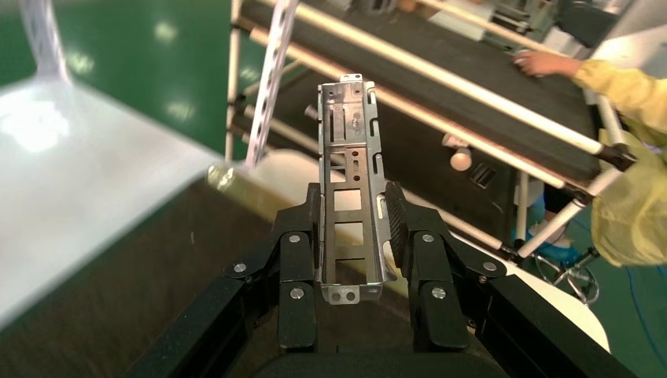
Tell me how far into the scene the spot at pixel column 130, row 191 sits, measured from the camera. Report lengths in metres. 0.545m.
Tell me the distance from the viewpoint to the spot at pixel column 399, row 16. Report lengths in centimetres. 132.7cm.
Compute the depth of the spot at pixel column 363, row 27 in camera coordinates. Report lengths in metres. 1.109m.
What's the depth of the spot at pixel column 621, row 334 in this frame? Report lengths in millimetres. 1694mm.
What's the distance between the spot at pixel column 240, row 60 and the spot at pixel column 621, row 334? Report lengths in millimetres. 2151mm.
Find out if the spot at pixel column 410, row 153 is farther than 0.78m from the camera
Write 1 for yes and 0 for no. 1
